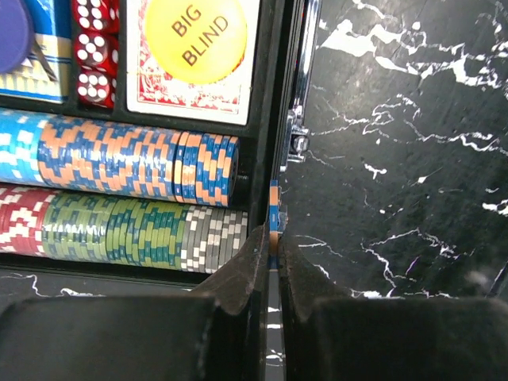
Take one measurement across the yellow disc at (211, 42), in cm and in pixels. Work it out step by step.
Physical span ≈ 4.8 cm
Edge pixels: (147, 42), (246, 42)
Span in pixels = 246 - 147 = 99 px
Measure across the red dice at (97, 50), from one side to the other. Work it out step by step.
Physical span ≈ 1.7 cm
Edge pixels: (93, 68), (101, 34)
Span in pixels = √((101 - 93)² + (68 - 34)²) = 35 px
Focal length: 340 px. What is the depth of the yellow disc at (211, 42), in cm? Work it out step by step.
Distance from the camera = focal length × physical span / span in pixels = 340 × 4.8 / 99 = 16.5 cm
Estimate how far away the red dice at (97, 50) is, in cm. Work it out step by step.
Distance from the camera = focal length × physical span / span in pixels = 340 × 1.7 / 35 = 16.5 cm
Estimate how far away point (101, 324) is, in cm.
3.2
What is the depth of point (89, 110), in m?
0.184
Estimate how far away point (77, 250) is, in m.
0.186
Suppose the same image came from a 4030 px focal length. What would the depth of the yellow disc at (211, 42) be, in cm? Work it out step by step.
Distance from the camera = focal length × physical span / span in pixels = 4030 × 4.8 / 99 = 195.4 cm
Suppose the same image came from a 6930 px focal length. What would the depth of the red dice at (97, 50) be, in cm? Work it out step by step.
Distance from the camera = focal length × physical span / span in pixels = 6930 × 1.7 / 35 = 336.6 cm
